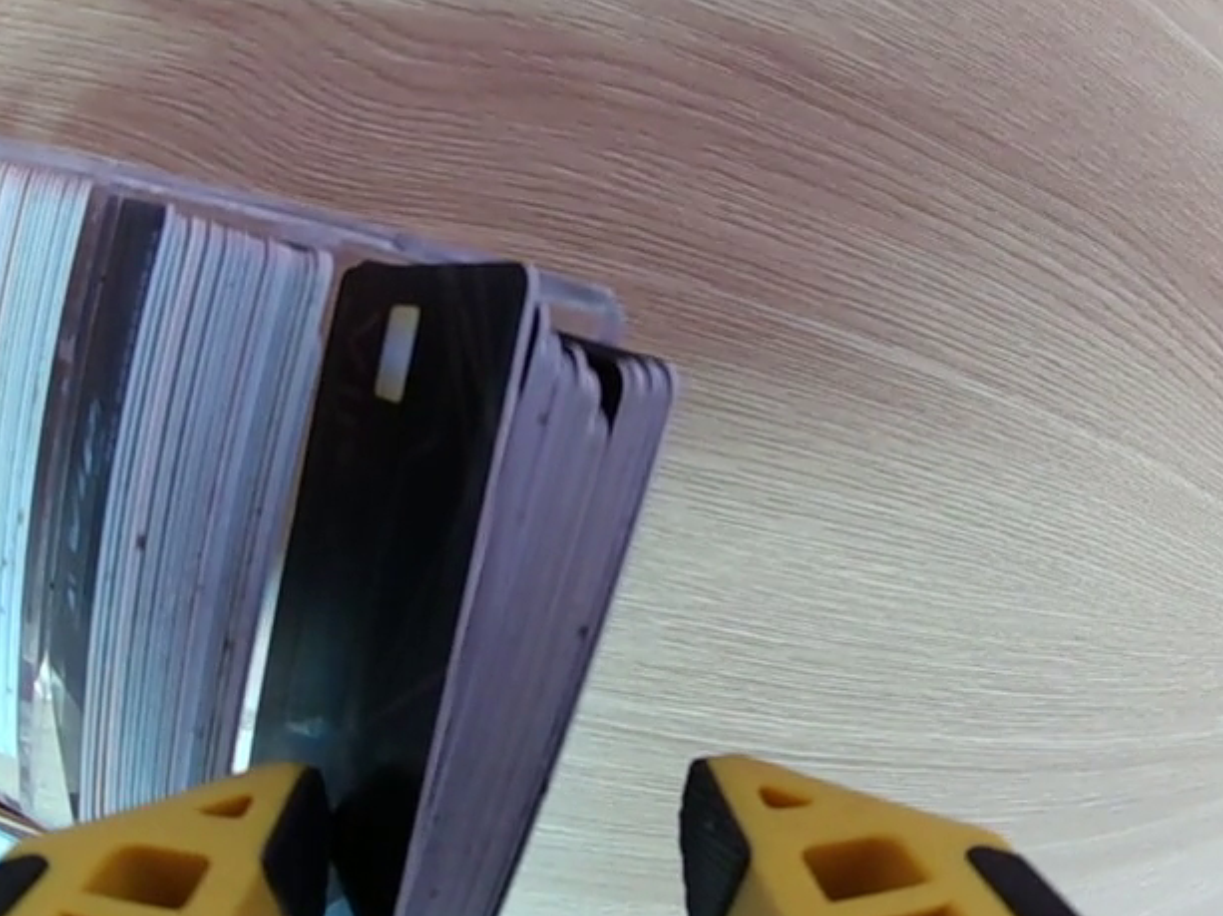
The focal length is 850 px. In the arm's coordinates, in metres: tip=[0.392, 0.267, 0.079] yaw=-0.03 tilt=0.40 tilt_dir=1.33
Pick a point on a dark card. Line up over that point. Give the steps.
Dark card: pixel (411, 515)
Spot straight below the gripper: (515, 799)
Offset right in the image ≈ -0.011 m
Offset up in the image ≈ 0.036 m
Image right, in the arm's axes = (cos(yaw), sin(yaw)) = (cos(-0.03), sin(-0.03)) = (1.000, -0.030)
Image up, in the arm's axes = (-sin(yaw), cos(yaw)) = (0.030, 1.000)
Move = offset right × image right + offset up × image up = -0.011 × (1.000, -0.030) + 0.036 × (0.030, 1.000) = (-0.010, 0.036) m
New position = tip + move = (0.392, 0.267) + (-0.010, 0.036) = (0.382, 0.303) m
Length of the move = √((-0.010)² + 0.036²) = 0.037 m
Lined up before the move (within 0.02 m)? 0.037 ≥ 0.02, so no
